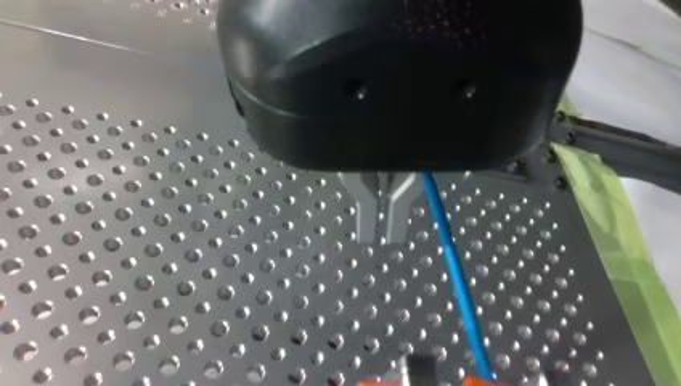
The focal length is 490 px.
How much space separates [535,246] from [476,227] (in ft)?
0.151

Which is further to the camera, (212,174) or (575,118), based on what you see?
(575,118)

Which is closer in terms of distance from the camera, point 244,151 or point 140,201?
point 140,201

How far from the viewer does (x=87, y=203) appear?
266 millimetres

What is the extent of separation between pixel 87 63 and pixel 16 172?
0.329 feet

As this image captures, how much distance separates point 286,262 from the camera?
10.98 inches

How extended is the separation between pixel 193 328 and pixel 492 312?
17.5 centimetres

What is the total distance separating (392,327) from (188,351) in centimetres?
10.9

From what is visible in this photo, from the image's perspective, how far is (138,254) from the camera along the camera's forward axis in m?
0.256

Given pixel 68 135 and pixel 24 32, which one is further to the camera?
pixel 24 32

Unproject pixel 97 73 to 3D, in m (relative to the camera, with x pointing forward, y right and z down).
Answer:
(0.326, -0.165, -0.090)

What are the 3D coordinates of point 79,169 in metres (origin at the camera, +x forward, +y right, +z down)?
(0.277, -0.151, -0.022)

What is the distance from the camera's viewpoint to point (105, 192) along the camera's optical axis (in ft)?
0.897

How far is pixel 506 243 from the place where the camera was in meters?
0.341

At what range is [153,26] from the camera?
1.217 feet

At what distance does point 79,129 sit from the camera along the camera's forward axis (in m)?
0.294

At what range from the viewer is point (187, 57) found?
1.186 ft
